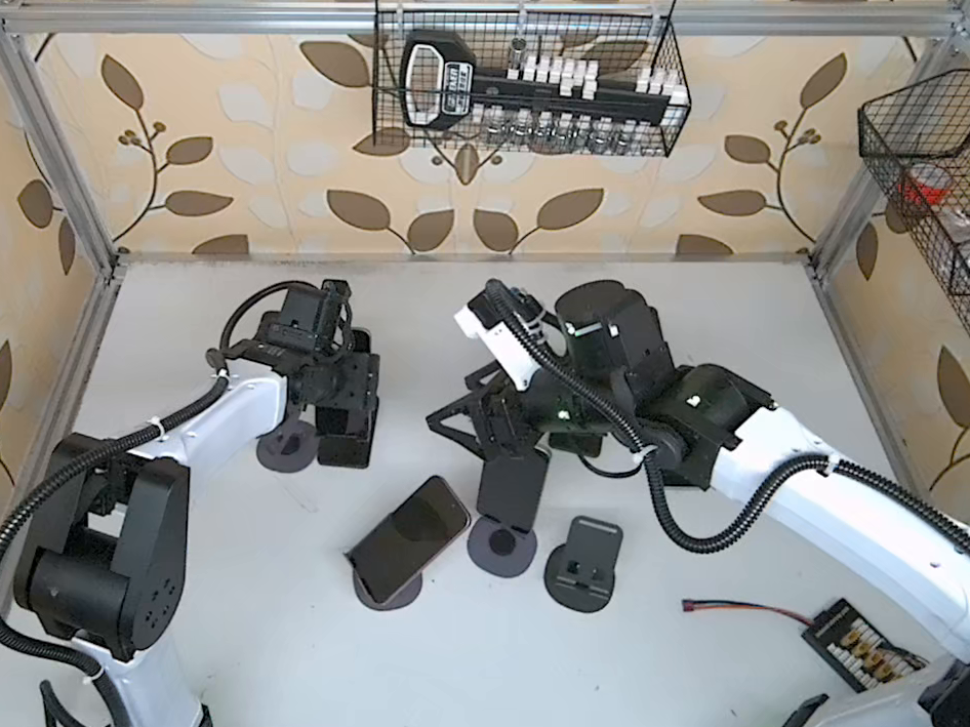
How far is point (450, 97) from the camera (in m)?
0.879
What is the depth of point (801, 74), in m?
1.014
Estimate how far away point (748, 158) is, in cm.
112.6
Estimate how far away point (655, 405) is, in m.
0.562
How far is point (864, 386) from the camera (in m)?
1.133
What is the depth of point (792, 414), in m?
0.533
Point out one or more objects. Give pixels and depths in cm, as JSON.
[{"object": "black phone", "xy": [389, 556], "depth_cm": 85.2}, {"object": "black socket tool set", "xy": [563, 98], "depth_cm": 83.9}, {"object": "red capped item in basket", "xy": [929, 184], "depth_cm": 89.4}, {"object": "round black stand", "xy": [580, 571], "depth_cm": 84.3}]
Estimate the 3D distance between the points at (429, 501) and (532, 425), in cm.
21.5
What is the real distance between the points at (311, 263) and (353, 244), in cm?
7.5
